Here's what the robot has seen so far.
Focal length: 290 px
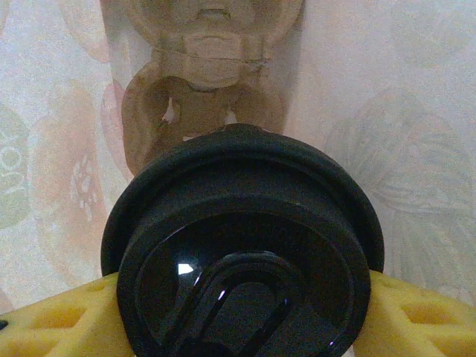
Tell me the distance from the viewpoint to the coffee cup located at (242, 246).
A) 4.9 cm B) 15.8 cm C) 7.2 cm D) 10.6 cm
C) 7.2 cm
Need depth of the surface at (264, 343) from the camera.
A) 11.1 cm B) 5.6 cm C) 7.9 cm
C) 7.9 cm
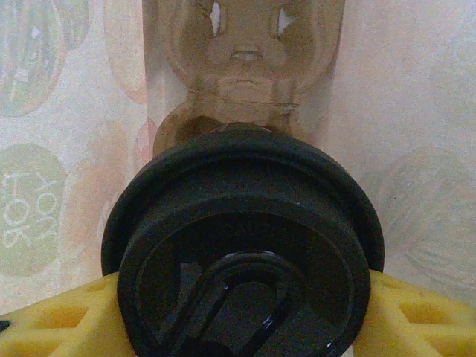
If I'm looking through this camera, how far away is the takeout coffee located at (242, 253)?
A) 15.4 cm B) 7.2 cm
B) 7.2 cm
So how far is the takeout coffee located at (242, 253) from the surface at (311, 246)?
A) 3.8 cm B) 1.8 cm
B) 1.8 cm
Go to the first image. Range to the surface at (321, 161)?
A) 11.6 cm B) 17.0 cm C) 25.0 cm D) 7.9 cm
D) 7.9 cm
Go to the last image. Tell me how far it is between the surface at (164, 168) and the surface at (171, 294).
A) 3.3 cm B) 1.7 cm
A) 3.3 cm
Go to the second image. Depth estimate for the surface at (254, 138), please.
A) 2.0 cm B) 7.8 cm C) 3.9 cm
B) 7.8 cm
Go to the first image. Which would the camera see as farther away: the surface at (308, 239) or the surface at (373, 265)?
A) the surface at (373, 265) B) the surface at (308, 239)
A) the surface at (373, 265)
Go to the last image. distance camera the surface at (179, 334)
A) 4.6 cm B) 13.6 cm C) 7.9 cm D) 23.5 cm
C) 7.9 cm
